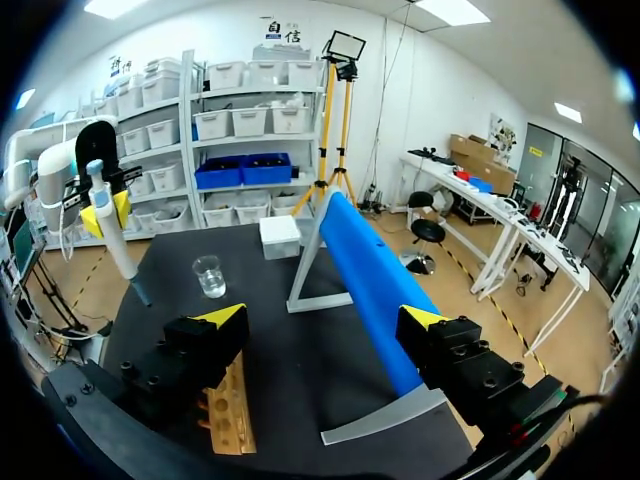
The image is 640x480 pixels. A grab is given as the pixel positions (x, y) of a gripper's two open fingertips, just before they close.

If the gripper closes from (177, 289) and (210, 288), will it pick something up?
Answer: No

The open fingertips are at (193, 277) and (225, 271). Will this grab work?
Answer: Yes

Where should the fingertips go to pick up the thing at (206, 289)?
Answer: [[192, 279], [225, 267]]

